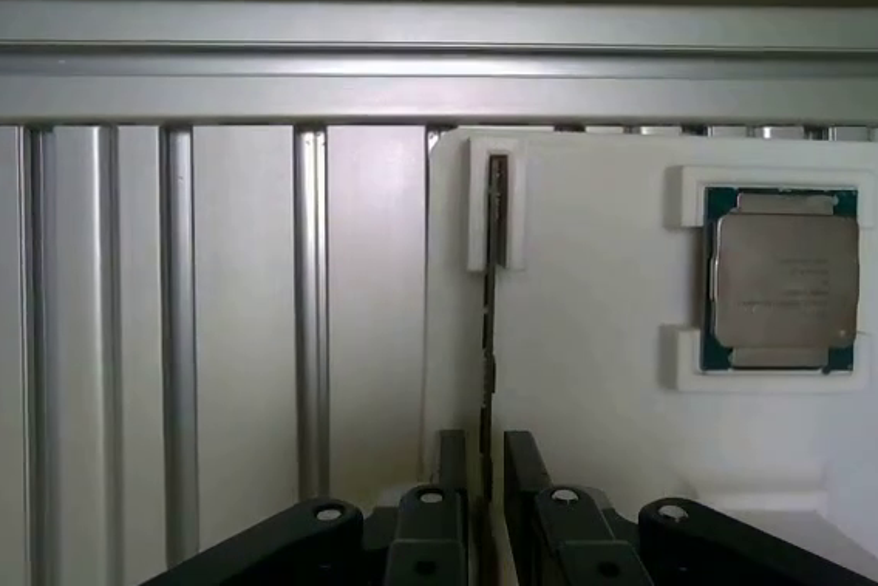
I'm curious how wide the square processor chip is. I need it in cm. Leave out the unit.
4.4
